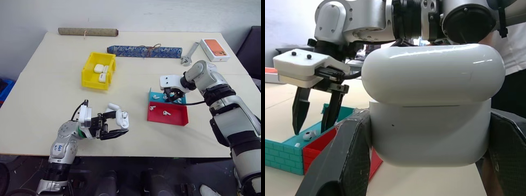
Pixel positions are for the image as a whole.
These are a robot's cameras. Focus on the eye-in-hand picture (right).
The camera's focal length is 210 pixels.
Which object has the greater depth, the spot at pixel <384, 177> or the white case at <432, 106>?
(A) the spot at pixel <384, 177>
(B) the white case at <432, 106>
(A)
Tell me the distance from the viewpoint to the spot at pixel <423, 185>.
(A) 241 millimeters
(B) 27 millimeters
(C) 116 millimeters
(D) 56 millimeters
(A)
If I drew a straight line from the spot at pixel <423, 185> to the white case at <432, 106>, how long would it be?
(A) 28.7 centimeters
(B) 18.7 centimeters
(B)
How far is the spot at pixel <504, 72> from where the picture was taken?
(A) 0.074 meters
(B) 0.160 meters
(A)
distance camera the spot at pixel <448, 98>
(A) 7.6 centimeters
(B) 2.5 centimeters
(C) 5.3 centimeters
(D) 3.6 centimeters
(A)
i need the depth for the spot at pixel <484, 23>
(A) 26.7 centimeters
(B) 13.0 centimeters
(A)
